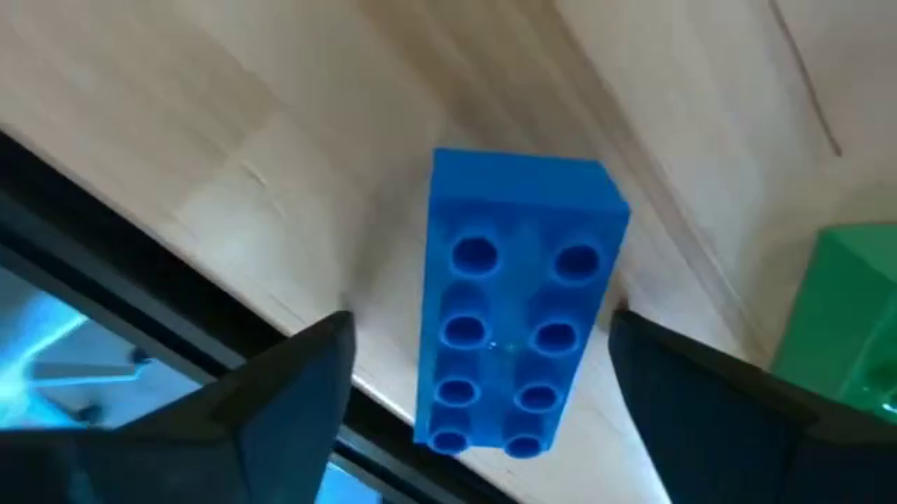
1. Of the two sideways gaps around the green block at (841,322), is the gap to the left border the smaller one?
No
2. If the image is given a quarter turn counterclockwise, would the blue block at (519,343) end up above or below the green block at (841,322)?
Below
